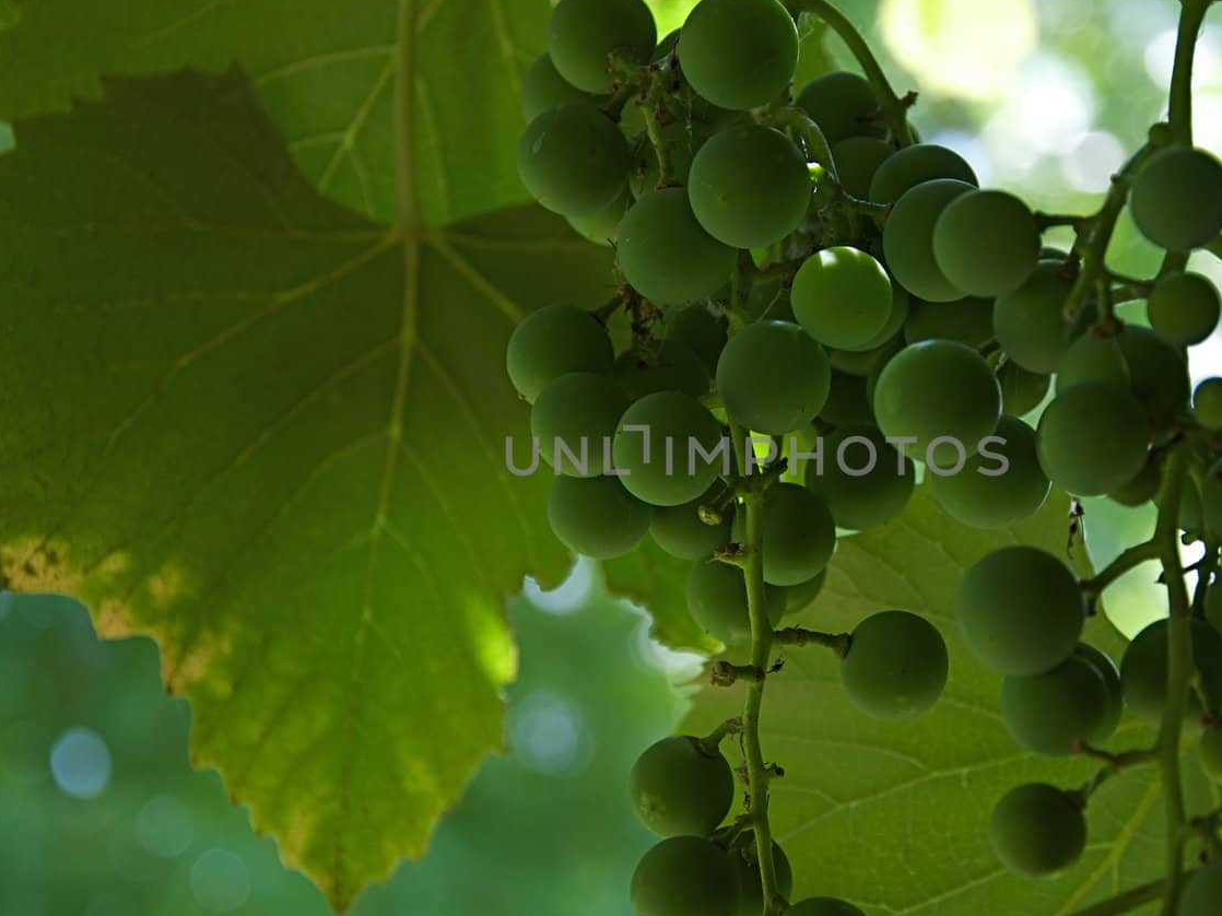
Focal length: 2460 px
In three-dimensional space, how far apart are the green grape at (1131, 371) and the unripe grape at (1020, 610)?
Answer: About 0.027 m.
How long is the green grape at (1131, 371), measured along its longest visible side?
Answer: About 0.013 m.
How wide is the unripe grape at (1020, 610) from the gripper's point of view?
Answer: About 0.013 m.
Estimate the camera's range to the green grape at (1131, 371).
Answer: About 0.247 m.
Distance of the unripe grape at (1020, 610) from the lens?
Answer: About 0.240 m.
